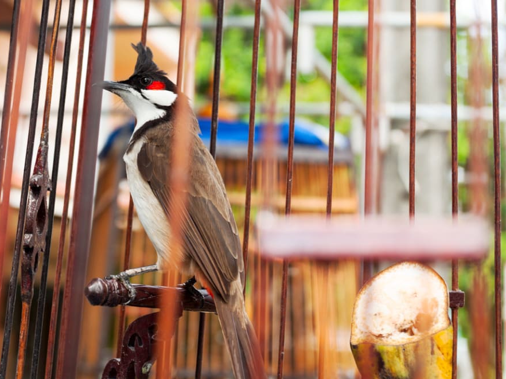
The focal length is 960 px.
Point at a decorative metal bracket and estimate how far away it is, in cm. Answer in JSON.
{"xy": [34, 223], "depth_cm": 46.6}
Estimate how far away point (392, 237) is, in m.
0.328
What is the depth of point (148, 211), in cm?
62.6
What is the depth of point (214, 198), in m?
0.623
